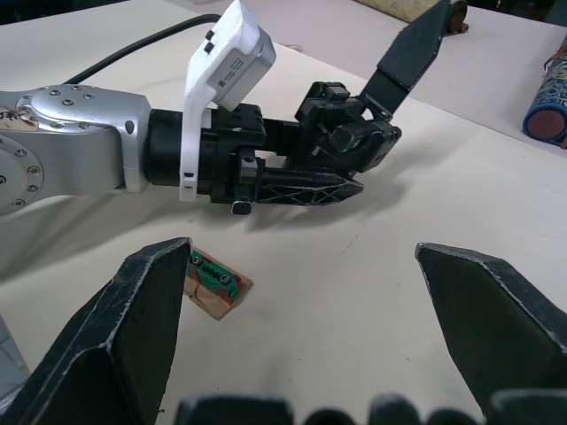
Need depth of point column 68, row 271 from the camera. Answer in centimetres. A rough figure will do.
20 cm
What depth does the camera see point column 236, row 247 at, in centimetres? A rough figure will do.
22 cm
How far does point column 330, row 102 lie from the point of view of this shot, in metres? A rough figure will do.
0.22 m
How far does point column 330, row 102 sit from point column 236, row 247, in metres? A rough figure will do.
0.11 m
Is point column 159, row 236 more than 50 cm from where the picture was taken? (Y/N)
N
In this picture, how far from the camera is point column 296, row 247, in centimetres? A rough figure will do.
22 cm
